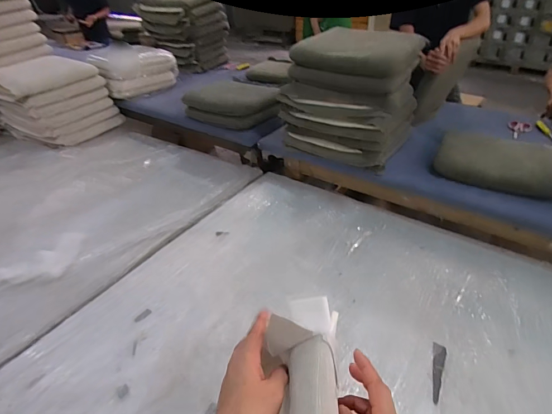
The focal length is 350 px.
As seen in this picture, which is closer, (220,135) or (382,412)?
(382,412)

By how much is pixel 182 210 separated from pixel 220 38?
1683 millimetres

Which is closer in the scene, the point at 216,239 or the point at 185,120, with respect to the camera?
the point at 216,239

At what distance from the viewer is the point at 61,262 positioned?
1.209 meters

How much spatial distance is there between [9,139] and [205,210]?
1.461 m

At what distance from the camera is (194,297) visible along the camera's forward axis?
1.061 meters

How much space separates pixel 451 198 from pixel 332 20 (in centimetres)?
175.4

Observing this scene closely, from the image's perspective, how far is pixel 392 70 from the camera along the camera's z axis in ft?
3.751

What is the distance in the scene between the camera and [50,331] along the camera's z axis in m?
1.039

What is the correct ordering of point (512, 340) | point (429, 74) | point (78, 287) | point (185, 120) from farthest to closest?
point (185, 120)
point (429, 74)
point (78, 287)
point (512, 340)

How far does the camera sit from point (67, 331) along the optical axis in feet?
3.373

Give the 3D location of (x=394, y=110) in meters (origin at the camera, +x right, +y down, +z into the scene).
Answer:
(0.438, -0.357, 1.242)

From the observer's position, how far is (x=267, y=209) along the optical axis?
139.3 centimetres

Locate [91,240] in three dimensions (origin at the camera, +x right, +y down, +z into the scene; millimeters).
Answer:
(-666, 121, 1322)

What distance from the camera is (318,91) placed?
4.263 feet

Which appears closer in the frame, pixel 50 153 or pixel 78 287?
pixel 78 287

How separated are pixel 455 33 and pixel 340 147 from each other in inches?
29.55

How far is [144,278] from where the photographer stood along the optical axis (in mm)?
1154

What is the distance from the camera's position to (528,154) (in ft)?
4.036

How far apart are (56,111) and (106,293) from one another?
1.209m

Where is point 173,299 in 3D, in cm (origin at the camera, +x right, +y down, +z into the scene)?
(-30.3, 27.8, 106.4)

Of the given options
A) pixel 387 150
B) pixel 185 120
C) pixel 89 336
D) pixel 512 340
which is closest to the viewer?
pixel 512 340

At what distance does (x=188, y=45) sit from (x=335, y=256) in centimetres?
194.8
